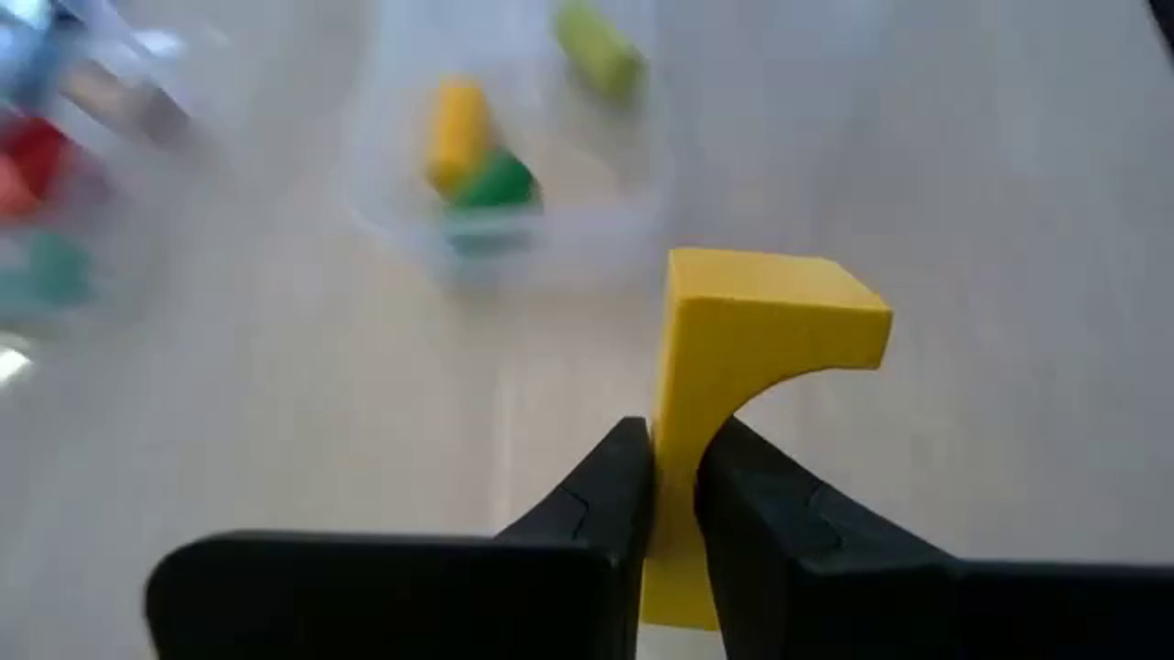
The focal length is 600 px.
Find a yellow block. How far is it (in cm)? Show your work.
Position in the image: (459, 138)
Endpoints: (430, 135), (489, 141)
Apparent size = sqrt((489 - 430)^2 + (141 - 135)^2) = 59 px
Real size: about 3.1 cm
Distance = focal length * real size / apparent size = 600 * 3.1 / 59 = 31.5 cm
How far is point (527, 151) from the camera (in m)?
0.349
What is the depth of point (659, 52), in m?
0.364
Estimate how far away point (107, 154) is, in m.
0.393
